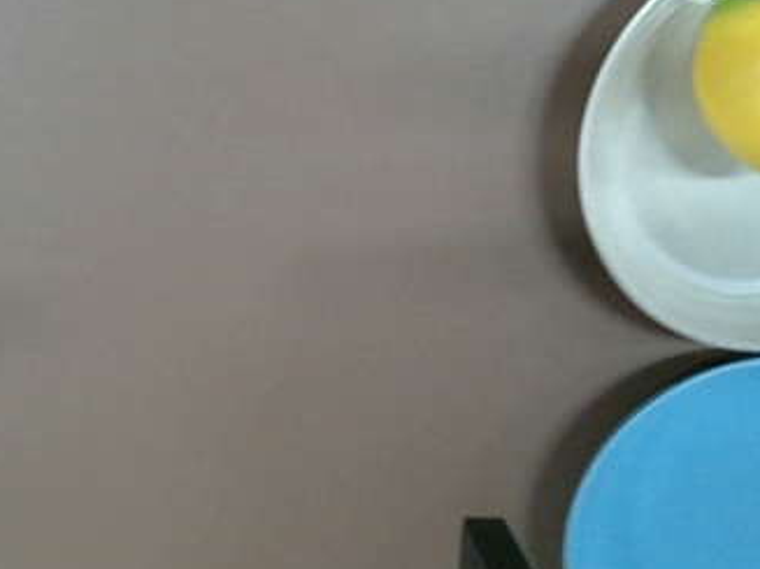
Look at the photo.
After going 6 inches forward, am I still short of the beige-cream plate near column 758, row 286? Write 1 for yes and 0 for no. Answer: 1
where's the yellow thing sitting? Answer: the yellow thing is in the white dish.
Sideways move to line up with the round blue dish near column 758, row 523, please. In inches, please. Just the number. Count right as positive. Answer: 10.2
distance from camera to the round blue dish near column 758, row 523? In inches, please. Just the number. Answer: 17.4
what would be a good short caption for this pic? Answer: two dishes on a plain surface
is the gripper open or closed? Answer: can't tell, only a dark tip shows
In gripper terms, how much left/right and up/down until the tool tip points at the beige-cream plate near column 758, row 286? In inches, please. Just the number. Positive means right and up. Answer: 9.6, 0.4
